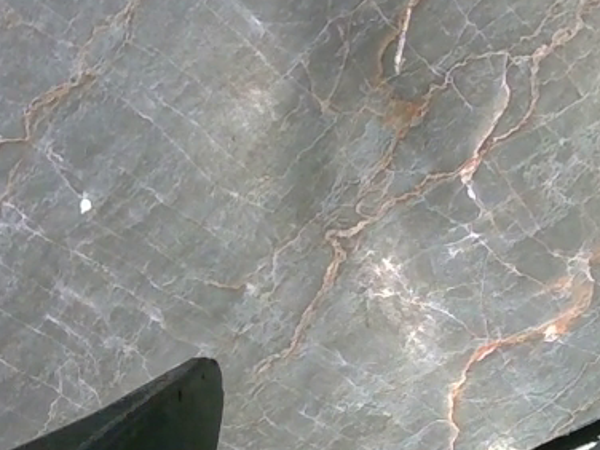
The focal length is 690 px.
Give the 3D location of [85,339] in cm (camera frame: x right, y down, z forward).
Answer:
(-7.4, 4.1, 25.6)

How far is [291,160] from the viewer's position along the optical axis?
0.22 metres

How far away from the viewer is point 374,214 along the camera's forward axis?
0.23 meters

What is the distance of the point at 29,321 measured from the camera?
256 mm

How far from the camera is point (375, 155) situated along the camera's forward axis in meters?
0.22

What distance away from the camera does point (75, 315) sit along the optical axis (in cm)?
25.3

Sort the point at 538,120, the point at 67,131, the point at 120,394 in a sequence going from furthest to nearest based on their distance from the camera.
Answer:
the point at 120,394 → the point at 67,131 → the point at 538,120

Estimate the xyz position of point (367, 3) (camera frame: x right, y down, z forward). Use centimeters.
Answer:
(2.0, -6.4, 20.4)

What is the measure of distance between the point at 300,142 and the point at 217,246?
0.04 meters

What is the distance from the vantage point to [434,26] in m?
0.20

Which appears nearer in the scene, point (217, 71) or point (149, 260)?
point (217, 71)

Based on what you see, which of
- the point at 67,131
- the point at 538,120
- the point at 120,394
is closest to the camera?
the point at 538,120

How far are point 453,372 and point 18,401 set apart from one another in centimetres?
15.9

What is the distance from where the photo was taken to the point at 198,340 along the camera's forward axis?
0.820 ft

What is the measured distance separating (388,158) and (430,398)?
0.09 metres

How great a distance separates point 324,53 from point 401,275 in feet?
0.25

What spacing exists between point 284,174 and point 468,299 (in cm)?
7.4

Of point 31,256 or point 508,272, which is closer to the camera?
point 508,272

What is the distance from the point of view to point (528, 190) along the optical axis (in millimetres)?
215

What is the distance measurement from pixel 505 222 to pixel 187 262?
106 millimetres

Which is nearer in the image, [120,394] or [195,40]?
[195,40]

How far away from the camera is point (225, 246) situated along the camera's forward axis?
9.30 inches

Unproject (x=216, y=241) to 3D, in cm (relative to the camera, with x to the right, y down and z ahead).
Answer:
(-2.6, 0.6, 23.6)
